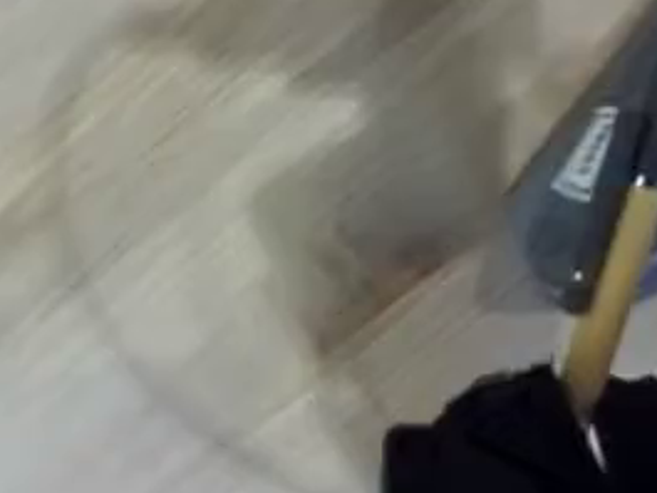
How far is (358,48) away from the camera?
0.40 m

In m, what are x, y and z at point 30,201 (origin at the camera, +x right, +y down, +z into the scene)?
(-0.131, -0.019, 0.407)

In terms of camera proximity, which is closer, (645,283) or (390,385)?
(645,283)

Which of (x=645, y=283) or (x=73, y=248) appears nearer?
(x=645, y=283)

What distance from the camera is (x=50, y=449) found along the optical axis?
1.374 feet

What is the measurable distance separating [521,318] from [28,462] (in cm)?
23.9

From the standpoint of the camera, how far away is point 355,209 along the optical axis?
0.41 meters

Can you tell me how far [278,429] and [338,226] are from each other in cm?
9.9

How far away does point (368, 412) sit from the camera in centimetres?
41.7

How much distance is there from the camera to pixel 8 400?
416mm

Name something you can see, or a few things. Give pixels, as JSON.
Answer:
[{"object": "yellow pen", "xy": [621, 278]}]

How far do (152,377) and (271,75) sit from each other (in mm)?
146

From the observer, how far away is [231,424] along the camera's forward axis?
1.370ft

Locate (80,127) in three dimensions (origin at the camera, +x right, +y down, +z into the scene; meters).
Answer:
(-0.107, -0.051, 0.403)

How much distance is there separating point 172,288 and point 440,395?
0.13 metres

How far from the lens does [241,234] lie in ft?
1.34

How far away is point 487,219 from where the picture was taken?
16.04 inches
